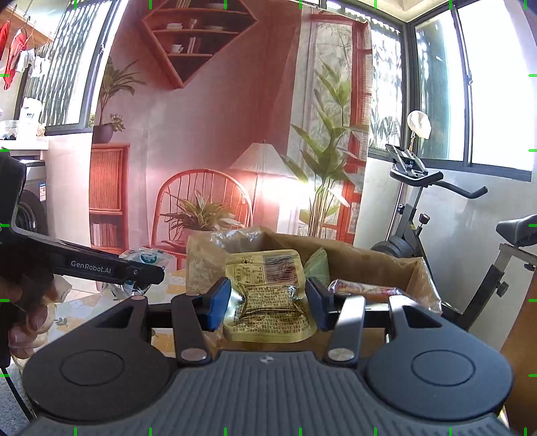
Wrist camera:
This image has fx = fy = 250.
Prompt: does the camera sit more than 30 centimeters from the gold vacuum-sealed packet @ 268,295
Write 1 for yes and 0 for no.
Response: 0

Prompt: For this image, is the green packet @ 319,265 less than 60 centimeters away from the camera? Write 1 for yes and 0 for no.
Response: 1

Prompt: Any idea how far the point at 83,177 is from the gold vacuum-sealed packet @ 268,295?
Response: approximately 147.3 centimeters

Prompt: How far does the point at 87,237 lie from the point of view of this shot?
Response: approximately 117.6 centimeters

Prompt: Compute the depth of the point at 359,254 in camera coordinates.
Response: approximately 37.4 centimeters

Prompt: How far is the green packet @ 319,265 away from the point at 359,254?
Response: approximately 6.7 centimeters

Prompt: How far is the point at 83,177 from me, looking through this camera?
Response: approximately 113.9 centimeters

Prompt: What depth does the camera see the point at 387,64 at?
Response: approximately 144.1 centimeters

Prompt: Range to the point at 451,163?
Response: approximately 116.6 centimeters

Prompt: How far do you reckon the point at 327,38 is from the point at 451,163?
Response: approximately 99.2 centimeters

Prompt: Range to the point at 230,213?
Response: approximately 101.1 centimeters

